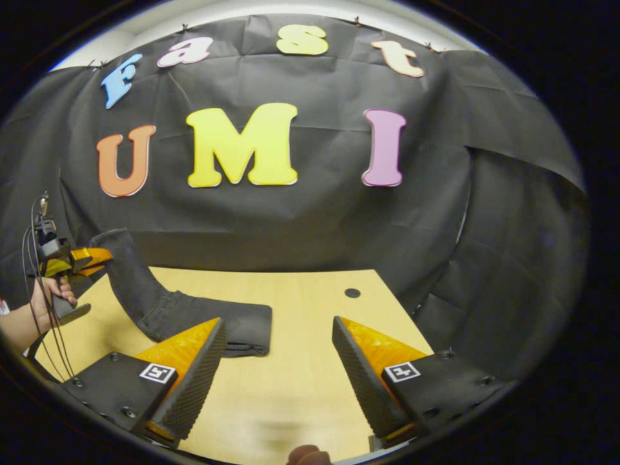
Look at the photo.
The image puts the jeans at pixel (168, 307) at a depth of 0.412 meters.
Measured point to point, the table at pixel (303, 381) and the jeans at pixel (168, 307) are 0.392 meters apart.
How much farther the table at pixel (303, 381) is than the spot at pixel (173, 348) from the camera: 0.252 meters.
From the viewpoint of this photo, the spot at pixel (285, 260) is 0.738 meters away.
